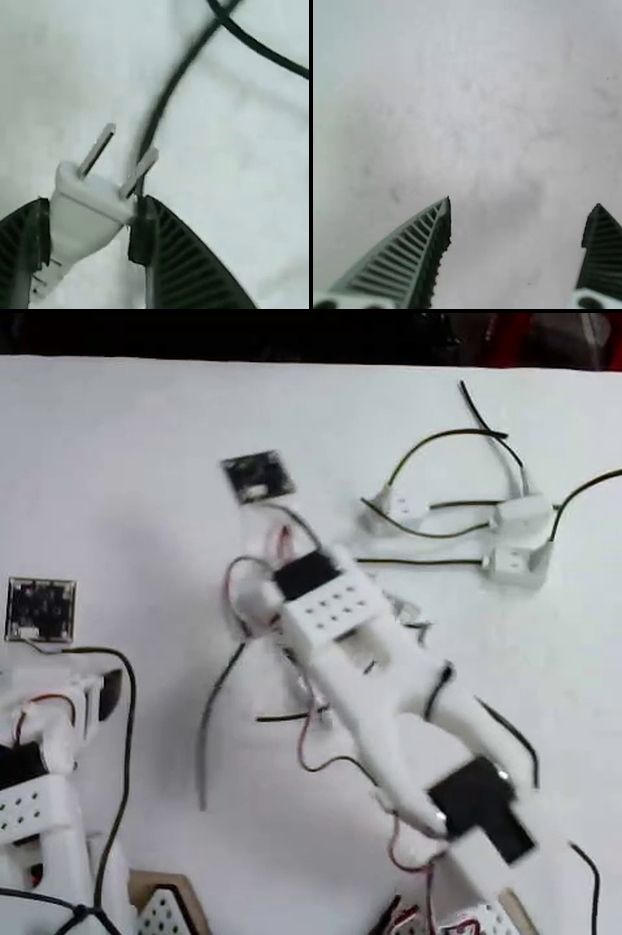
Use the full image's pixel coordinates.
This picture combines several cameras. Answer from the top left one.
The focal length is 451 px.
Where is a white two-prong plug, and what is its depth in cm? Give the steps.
Pixel: (79, 202)
Edges: (50, 204), (120, 231)
Apparent size = √((120 − 50)² + (231 − 204)²) = 75 px
Physical size ≈ 2.1 cm
Distance from the camera = focal length × physical size / apparent size = 451 × 2.1 / 75 = 12.6 cm
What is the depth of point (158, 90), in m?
0.173
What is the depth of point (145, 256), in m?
0.119
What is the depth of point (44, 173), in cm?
17.9
